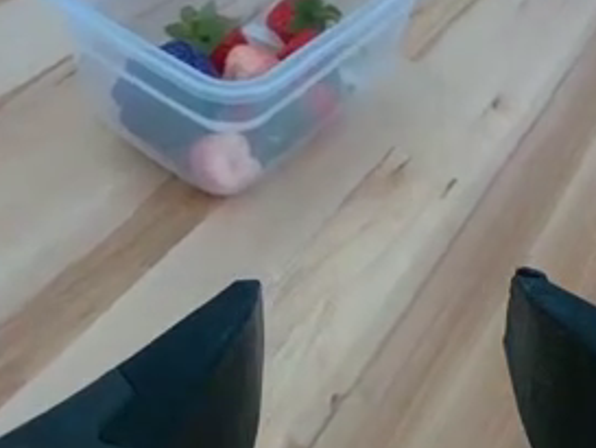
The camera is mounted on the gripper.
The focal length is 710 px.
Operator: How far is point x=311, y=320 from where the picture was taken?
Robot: ~30 centimeters
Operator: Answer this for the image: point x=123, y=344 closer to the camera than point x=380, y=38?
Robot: yes
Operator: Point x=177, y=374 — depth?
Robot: ~7 centimeters
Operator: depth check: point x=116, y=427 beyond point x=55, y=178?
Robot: no
